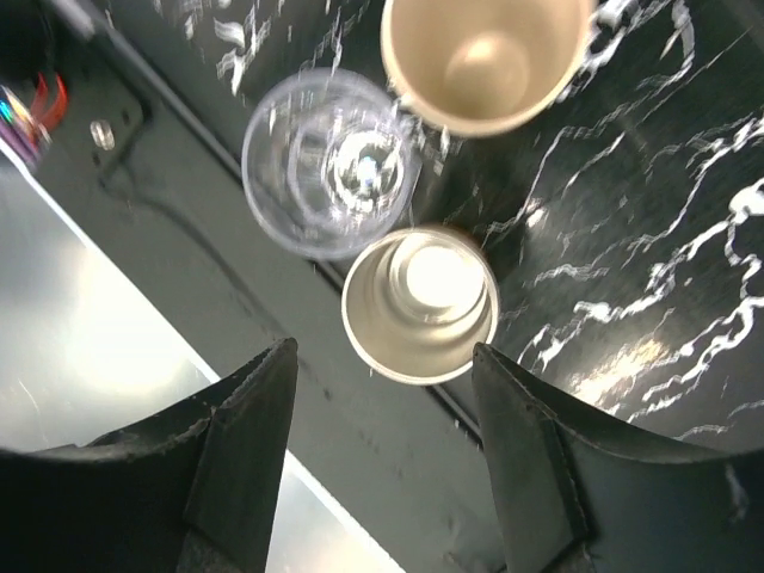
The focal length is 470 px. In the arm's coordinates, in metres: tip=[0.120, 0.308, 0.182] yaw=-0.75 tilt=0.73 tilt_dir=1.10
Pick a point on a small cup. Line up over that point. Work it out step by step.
Small cup: at (420, 305)
Where the gripper would land: (443, 280)
Error right in the picture ≈ -0.014 m
Error up in the picture ≈ -0.016 m
Picture right, in the arm's axes = (cos(yaw), sin(yaw)) = (cos(-0.75), sin(-0.75)) = (0.732, -0.682)
Picture up, in the arm's axes = (-sin(yaw), cos(yaw)) = (0.682, 0.732)
Move = error right × picture right + error up × picture up = -0.014 × (0.732, -0.682) + (-0.016) × (0.682, 0.732) = (-0.021, -0.002) m
Goal = tip + move = (0.120, 0.308) + (-0.021, -0.002) = (0.099, 0.306) m
Distance to move = √((-0.021)² + (-0.002)²) = 0.021 m
Already lined up (within 0.02 m)? 0.021 ≥ 0.02, so no
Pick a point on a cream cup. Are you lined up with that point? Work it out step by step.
Cream cup: at (484, 61)
Where the gripper would land: (443, 280)
Error right in the picture ≈ 0.023 m
Error up in the picture ≈ 0.128 m
Picture right, in the arm's axes = (cos(yaw), sin(yaw)) = (cos(-0.75), sin(-0.75)) = (0.732, -0.682)
Picture up, in the arm's axes = (-sin(yaw), cos(yaw)) = (0.682, 0.732)
Move = error right × picture right + error up × picture up = 0.023 × (0.732, -0.682) + 0.128 × (0.682, 0.732) = (0.104, 0.078) m
Goal = tip + move = (0.120, 0.308) + (0.104, 0.078) = (0.224, 0.386) m
Distance to move = √(0.104² + 0.078²) = 0.130 m
Lined up (within 0.02 m)? 0.130 ≥ 0.02, so no
